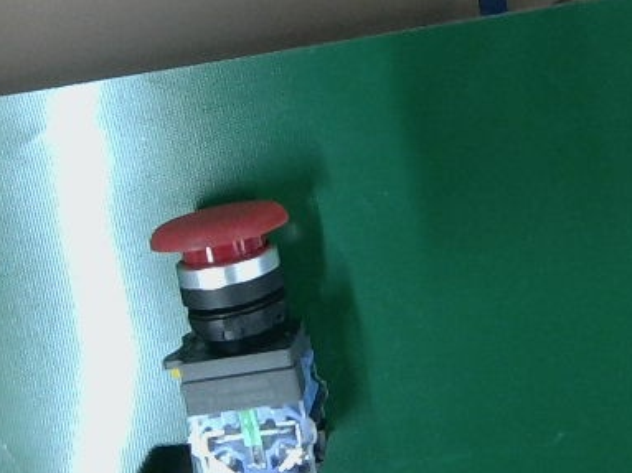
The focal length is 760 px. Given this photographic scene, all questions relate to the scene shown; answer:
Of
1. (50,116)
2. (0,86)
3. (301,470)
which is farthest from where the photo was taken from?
(0,86)

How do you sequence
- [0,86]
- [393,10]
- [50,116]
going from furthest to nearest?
[0,86]
[393,10]
[50,116]

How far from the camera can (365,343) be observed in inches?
9.34

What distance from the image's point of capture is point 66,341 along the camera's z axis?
0.250 metres

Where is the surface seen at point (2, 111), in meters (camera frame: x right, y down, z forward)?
(-0.096, -0.039, 0.240)

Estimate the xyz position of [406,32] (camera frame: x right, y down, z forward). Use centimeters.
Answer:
(2.6, -6.0, 21.8)

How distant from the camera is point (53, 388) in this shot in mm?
253

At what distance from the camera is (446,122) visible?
0.728 feet

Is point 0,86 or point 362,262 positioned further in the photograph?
point 0,86

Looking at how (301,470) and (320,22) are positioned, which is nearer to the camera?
(301,470)

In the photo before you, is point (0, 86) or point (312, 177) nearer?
point (312, 177)

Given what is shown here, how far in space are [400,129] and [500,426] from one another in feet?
0.314

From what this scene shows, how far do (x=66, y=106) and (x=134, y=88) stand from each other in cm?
2.2

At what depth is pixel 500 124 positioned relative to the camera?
0.721 feet

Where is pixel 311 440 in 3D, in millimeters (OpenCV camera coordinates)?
(-1, 56, 216)

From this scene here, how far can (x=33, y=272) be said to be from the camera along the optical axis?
248 mm

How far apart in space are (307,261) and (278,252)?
13mm

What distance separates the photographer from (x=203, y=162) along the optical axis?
23.4 cm

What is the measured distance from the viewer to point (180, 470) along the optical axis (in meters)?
0.141

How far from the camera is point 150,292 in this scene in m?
0.244

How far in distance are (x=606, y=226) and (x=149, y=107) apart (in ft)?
0.465

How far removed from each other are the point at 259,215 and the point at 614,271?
10.6cm

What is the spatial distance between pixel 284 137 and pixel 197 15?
0.313ft
